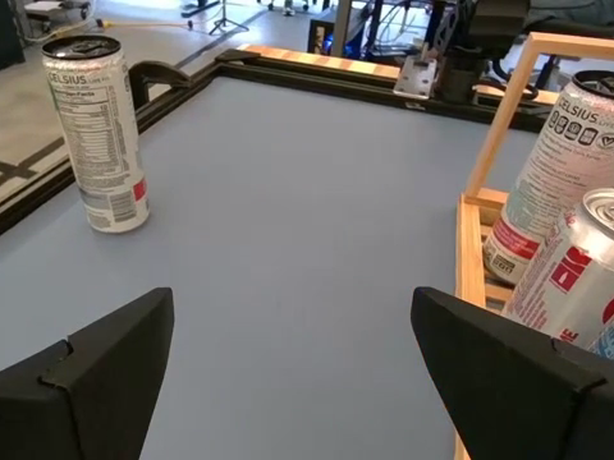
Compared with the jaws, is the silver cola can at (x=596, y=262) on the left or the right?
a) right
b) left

a

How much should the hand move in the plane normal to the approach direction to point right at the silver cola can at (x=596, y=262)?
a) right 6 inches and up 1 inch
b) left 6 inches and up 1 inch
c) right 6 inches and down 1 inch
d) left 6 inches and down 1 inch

c

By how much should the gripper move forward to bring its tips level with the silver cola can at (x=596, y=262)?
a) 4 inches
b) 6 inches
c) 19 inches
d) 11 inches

a

